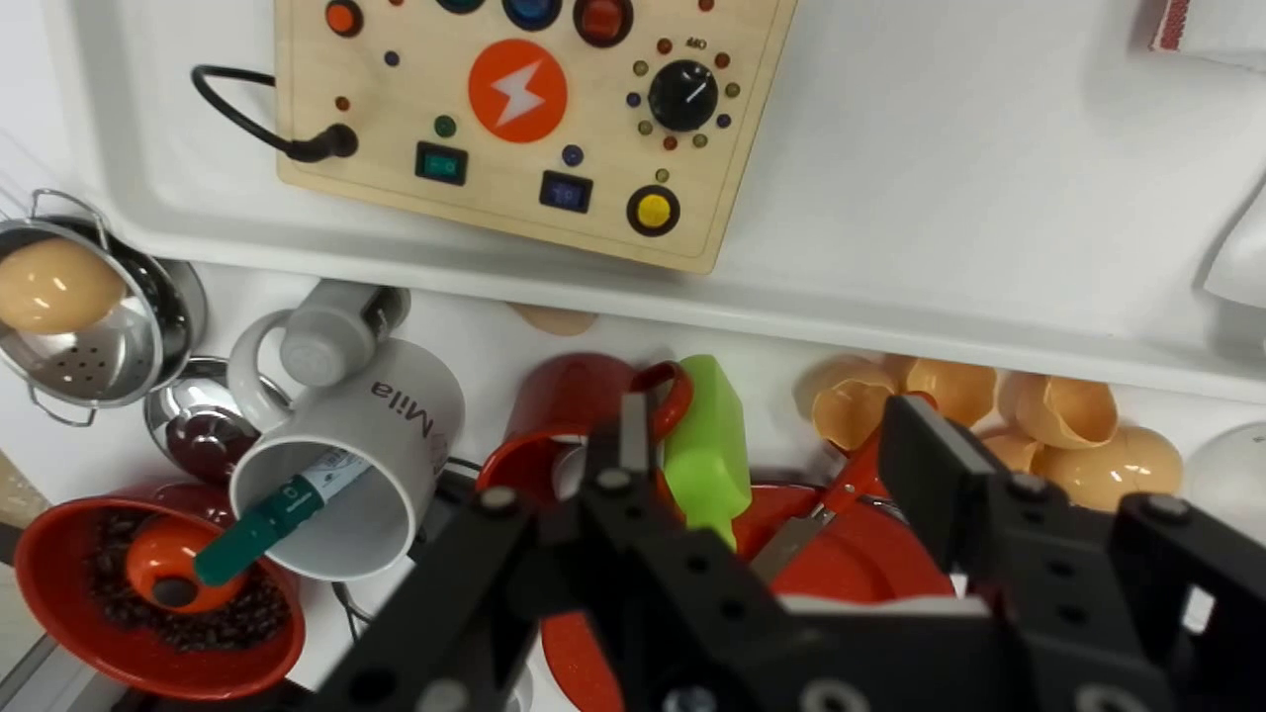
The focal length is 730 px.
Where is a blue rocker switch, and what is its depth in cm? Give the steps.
Position in the image: (566, 192)
Edges: (541, 186), (589, 197)
Size in pixels = √((589 − 541)² + (197 − 186)²) = 49 px
Actual size ≈ 2.1 cm
Distance from the camera = focal length × actual size / size in pixels = 730 × 2.1 / 49 = 31.3 cm
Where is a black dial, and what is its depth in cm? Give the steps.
Position in the image: (682, 96)
Edges: (649, 95), (718, 95)
Size in pixels = 718 − 649 = 69 px
Actual size ≈ 2.7 cm
Distance from the camera = focal length × actual size / size in pixels = 730 × 2.7 / 69 = 28.6 cm
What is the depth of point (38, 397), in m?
0.41
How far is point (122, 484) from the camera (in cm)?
43.8
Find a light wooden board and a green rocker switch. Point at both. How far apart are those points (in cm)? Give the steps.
Light wooden board: at (600, 114), depth ≈ 28.9 cm
Green rocker switch: at (440, 163), depth ≈ 30.2 cm
Offset in the image plane ≈ 6.9 cm
Depth offset = 30.2 − 28.9 = 1.3 cm
Total distance = √(offset in the image plane² + depth offset²) = √(6.9² + 1.3²) = 7.0 cm
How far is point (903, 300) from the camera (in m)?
0.35
